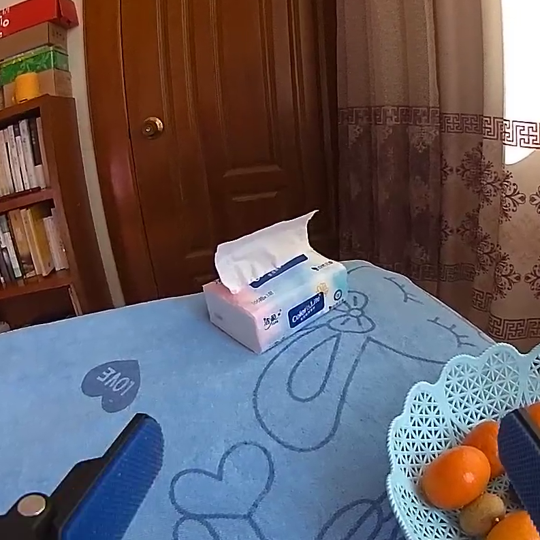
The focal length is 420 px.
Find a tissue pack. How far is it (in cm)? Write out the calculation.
Pixel: (275, 284)
Endpoints: (210, 315), (321, 255)
Size in the image = √((321 - 210)² + (315 - 255)²) = 126 px
Real size ≈ 13.4 cm
Depth = focal length · real size / size in the image = 420 · 13.4 / 126 = 44.7 cm
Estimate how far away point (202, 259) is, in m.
1.39
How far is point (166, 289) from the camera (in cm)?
139.6
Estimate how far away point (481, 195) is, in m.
0.89
